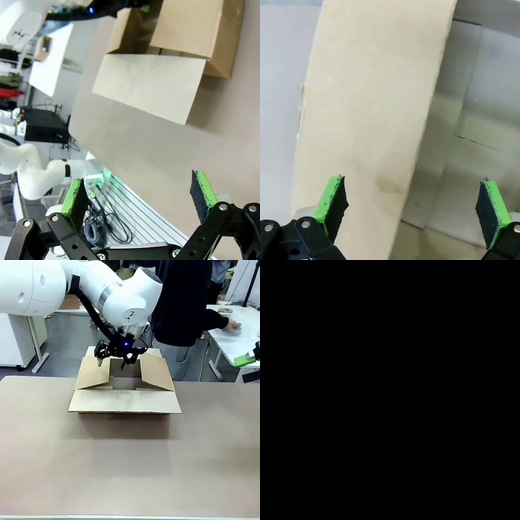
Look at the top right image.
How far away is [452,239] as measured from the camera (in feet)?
0.921

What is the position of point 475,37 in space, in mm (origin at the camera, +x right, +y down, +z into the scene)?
(90, -98, 238)

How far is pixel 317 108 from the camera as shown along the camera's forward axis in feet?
0.642

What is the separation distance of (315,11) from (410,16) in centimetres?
22.4

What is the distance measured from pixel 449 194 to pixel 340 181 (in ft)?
0.576

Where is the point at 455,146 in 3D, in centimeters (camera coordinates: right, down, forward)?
(7.3, 1.9, 26.6)

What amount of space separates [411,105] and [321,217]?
3.42 inches

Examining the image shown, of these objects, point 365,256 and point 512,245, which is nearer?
point 512,245

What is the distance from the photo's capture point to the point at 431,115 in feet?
0.873

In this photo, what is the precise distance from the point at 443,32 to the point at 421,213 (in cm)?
22.0

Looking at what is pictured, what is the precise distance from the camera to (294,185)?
0.224 metres

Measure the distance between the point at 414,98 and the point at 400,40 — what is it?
1.57 inches

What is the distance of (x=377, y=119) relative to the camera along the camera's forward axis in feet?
0.552

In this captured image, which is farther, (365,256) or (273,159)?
(273,159)

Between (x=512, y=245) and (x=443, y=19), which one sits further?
(x=443, y=19)

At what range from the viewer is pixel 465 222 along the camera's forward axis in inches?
10.71

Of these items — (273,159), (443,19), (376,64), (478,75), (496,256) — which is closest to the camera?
(496,256)

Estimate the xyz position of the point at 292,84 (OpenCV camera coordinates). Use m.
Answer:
(-0.147, -0.068, 0.344)

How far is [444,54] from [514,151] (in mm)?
128

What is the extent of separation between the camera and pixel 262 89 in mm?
371

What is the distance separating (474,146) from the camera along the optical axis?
258 millimetres

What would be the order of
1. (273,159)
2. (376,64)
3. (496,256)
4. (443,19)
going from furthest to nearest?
(273,159) → (376,64) → (443,19) → (496,256)

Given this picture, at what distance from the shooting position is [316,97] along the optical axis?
19.6 centimetres
